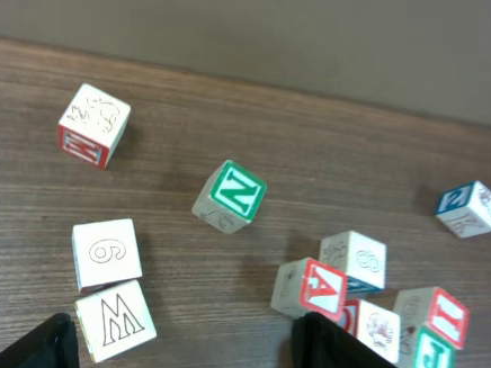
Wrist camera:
Input: Suppose someone mistakenly exchanged the positions of the blue-faced wooden cube near (x=469, y=212) and the pale wooden cube near (x=114, y=314). Would the pale wooden cube near (x=114, y=314) end up on the right or left of the blue-faced wooden cube near (x=469, y=212) from this camera's view?
A. right
B. left
Output: A.
Input: If a depth map placed the pale wooden cube near (x=114, y=314) at the distance where the blue-faced wooden cube near (x=469, y=212) really is, would the mapped distance for the pale wooden cube near (x=114, y=314) be too high or too low?
A. too low
B. too high
Output: B.
Input: After a horizontal flip of the picture, would the pale wooden cube near (x=114, y=314) sit further to the left or right than the blue-faced wooden cube near (x=469, y=212)?
A. left
B. right
Output: B.
Input: If you convert top-origin pixel y to y-up coordinates using y' = height - y, which has the larger y', the blue-faced wooden cube near (x=469, y=212) or the pale wooden cube near (x=114, y=314)?
A. the pale wooden cube
B. the blue-faced wooden cube
Output: B.
